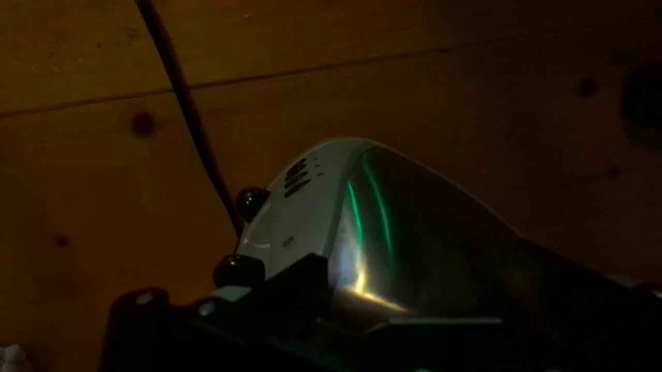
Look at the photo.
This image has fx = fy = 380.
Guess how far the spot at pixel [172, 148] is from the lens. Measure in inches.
approximately 12.1 inches
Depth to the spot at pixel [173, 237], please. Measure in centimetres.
approximately 32.8 centimetres
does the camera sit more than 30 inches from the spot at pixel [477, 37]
nope
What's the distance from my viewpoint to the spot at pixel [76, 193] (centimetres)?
approximately 31.5 centimetres
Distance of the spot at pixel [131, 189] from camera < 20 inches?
yep
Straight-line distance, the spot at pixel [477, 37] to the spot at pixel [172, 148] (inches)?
approximately 10.0 inches
